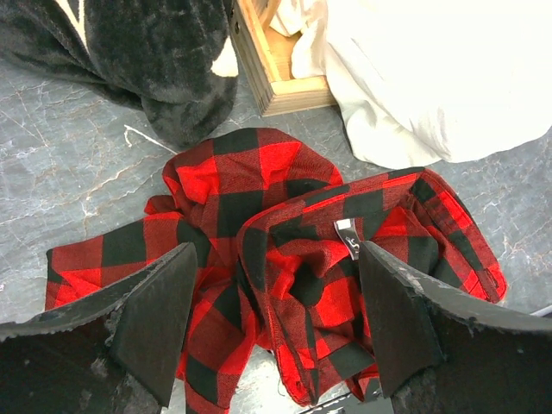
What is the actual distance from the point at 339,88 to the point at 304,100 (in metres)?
0.045

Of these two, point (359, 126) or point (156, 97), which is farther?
point (359, 126)

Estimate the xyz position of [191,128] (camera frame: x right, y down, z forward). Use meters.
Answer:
(-0.087, -0.074, 0.323)

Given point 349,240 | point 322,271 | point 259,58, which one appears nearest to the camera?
point 322,271

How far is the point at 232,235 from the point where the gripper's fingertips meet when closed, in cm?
14.3

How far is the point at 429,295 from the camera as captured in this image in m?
0.087

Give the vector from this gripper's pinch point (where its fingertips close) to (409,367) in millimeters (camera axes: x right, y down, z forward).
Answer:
(38, 25, -57)

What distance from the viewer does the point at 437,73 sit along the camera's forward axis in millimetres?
318

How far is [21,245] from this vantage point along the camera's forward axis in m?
0.297

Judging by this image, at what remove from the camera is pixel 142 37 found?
0.903 ft

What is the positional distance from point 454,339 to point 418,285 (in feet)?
0.089

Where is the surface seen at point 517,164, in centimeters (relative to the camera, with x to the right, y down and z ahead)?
(40.6, -7.3, 57.3)

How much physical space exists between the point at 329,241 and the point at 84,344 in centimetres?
21.2

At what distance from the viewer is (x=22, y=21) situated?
0.881ft

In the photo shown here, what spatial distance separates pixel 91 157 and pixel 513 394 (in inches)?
14.62

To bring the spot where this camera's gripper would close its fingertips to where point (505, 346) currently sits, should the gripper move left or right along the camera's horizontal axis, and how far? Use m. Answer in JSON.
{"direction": "right", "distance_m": 0.038}

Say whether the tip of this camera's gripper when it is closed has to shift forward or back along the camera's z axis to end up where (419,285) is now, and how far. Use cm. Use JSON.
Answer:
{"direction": "back", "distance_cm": 5.4}

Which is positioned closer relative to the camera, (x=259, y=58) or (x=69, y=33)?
(x=69, y=33)

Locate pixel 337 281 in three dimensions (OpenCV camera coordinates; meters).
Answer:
(0.053, 0.071, 0.317)

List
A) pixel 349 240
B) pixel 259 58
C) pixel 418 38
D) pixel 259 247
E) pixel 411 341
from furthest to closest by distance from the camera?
1. pixel 259 58
2. pixel 418 38
3. pixel 349 240
4. pixel 259 247
5. pixel 411 341

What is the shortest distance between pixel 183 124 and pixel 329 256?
18.7cm

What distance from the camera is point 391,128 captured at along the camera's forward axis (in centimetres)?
40.9

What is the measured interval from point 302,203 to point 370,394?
0.767ft

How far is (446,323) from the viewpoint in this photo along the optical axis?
0.072m

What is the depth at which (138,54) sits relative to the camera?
0.281 m

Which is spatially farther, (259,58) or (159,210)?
(259,58)

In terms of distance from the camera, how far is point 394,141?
421mm
